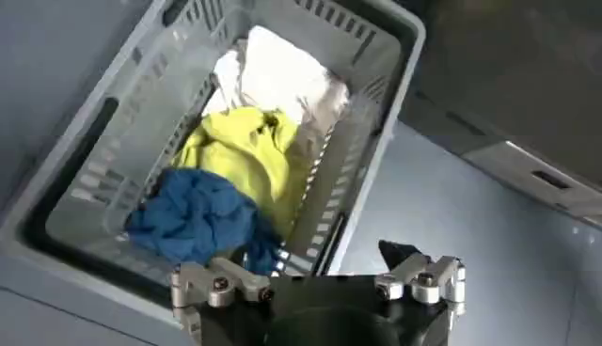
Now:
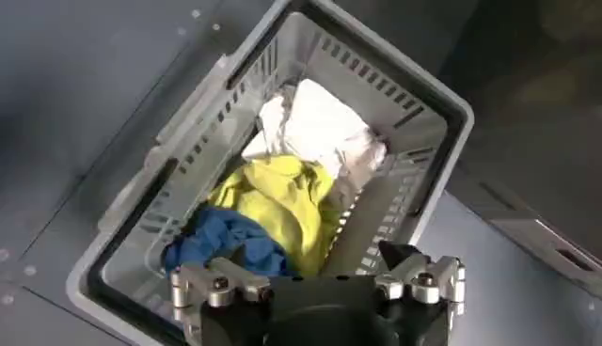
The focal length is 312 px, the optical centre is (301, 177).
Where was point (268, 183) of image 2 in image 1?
[229, 136]
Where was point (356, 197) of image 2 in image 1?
[325, 144]
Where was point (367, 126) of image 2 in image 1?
[325, 69]
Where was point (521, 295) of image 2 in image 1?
[505, 228]
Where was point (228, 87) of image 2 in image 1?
[164, 22]
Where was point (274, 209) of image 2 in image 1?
[239, 162]
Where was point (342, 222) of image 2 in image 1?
[314, 171]
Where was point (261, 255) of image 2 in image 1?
[229, 208]
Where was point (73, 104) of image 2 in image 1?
[13, 84]
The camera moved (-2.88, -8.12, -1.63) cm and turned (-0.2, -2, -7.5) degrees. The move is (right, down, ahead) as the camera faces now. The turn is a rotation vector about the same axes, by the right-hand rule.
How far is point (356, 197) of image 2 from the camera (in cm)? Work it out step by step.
Same point in image 1: (325, 144)
Lens distortion: small
Without the rotation = (325, 144) rotated by (0.2, 2, 7.5) degrees = (340, 147)
Shift in y = 147 - 197 = -50 px
Pixels from centre = 147 - 177 = -30 px
Depth = (focal length * move down - pixels from centre * move ahead) / shift = (312 * (-8.12) - (-30) * (-1.63)) / (-50) = (-2533.44 - 48.9) / (-50) = -2582.34 / (-50) = 51.6 cm
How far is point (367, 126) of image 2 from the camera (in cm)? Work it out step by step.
Same point in image 1: (325, 69)
Lens distortion: small
Without the rotation = (325, 69) rotated by (0.2, 2, 7.5) degrees = (350, 72)
Shift in y = 72 - 126 = -54 px
Pixels from centre = 72 - 177 = -105 px
Depth = (focal length * move down - pixels from centre * move ahead) / shift = (312 * (-8.12) - (-105) * (-1.63)) / (-54) = (-2533.44 - 171.15) / (-54) = -2704.59 / (-54) = 50.1 cm
